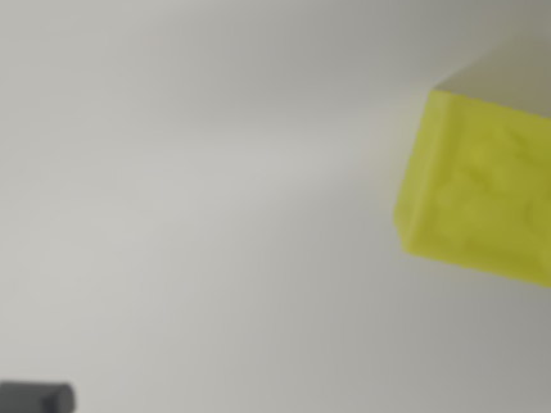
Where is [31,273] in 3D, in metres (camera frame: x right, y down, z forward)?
(-0.107, 0.030, 0.299)

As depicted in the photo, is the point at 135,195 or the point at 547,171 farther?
the point at 135,195

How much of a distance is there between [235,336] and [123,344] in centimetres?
5.1

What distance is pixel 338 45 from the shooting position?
10.46 inches

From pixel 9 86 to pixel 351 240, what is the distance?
0.15 meters

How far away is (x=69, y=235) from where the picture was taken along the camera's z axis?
294 mm

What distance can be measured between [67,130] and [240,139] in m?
0.07

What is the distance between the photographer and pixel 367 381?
0.963 feet

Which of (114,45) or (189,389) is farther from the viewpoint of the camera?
(189,389)

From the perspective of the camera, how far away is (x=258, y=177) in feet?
0.92

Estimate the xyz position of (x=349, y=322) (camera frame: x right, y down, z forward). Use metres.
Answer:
(0.033, 0.052, 0.289)

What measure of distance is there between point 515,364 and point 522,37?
14.3 cm

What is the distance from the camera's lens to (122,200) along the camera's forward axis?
28.8 centimetres

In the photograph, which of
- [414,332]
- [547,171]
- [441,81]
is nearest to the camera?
[547,171]

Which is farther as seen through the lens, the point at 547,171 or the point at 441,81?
the point at 441,81

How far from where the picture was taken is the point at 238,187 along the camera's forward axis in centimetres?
28.2

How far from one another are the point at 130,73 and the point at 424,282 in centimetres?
15.3

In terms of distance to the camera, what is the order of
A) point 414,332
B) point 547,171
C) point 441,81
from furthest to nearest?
point 414,332
point 441,81
point 547,171

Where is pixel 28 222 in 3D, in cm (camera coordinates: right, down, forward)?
(-10.6, 0.7, 29.5)

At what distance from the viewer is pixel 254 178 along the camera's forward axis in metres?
0.28

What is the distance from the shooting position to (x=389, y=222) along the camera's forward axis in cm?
27.8

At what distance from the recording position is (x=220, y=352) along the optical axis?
0.978 ft

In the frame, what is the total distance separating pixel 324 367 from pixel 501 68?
0.497ft
